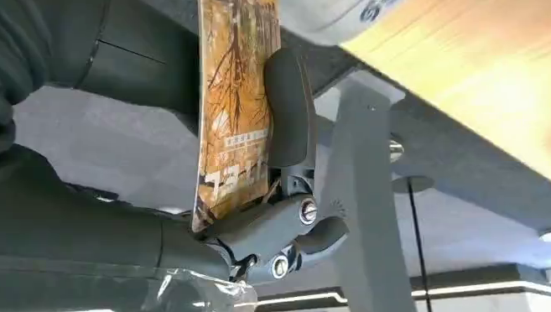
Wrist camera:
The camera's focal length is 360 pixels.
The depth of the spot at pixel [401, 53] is 22 centimeters.
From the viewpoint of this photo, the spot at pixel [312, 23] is 16 centimeters away.
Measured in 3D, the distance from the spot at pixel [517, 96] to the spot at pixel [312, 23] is 18 centimeters.
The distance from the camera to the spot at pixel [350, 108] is 141 centimeters.
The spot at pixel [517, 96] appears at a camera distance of 26 centimeters.
